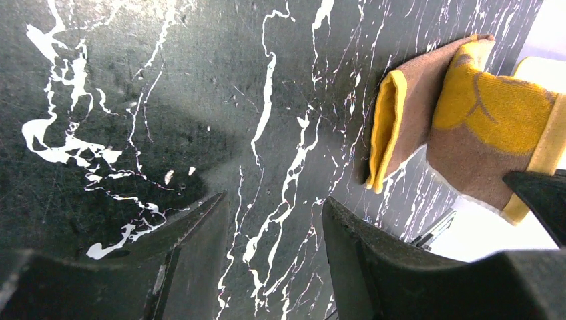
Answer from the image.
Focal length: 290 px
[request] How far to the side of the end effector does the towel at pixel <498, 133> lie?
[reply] right 19.6 cm
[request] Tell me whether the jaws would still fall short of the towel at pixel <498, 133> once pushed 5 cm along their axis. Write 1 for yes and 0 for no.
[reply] 1
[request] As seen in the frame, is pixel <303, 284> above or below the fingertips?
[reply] below
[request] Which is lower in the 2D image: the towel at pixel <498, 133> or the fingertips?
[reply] the fingertips
